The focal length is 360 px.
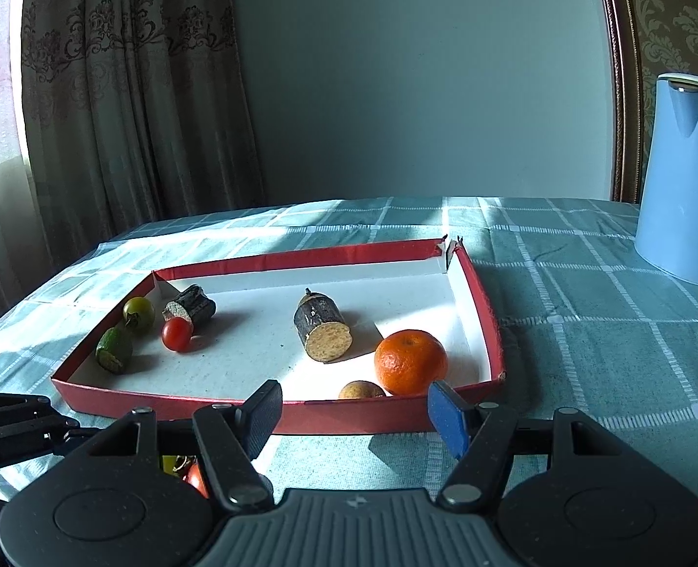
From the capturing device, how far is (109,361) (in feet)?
0.82

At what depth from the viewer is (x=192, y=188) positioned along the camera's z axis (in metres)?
1.07

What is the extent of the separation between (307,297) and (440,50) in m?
0.96

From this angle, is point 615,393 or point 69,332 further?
point 69,332

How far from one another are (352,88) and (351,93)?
0.052ft

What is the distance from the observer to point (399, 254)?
1.112 ft

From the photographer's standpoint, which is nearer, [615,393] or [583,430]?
[583,430]

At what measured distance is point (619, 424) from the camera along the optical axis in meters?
0.15

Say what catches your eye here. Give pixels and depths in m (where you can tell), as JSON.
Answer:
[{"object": "green tomato", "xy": [139, 312], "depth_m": 0.299}, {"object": "small brown fruit", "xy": [361, 390]}, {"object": "checked teal tablecloth", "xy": [604, 341], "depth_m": 0.220}, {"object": "red tomato", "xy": [177, 334], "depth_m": 0.272}, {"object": "blue kettle", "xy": [691, 180]}, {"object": "shallow red tray", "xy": [487, 317], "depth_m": 0.223}]

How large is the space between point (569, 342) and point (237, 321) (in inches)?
10.67

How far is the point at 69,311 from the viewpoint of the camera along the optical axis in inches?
15.16

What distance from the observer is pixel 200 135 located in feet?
3.75

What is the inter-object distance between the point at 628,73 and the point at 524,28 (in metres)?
0.31

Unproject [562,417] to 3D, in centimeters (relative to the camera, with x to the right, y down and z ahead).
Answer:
(5.4, 3.3, 7.7)

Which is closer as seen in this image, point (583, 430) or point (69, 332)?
point (583, 430)

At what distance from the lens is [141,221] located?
920 mm

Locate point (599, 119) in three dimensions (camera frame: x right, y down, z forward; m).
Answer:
(0.667, -0.452, 0.737)

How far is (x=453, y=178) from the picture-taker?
105.3 centimetres
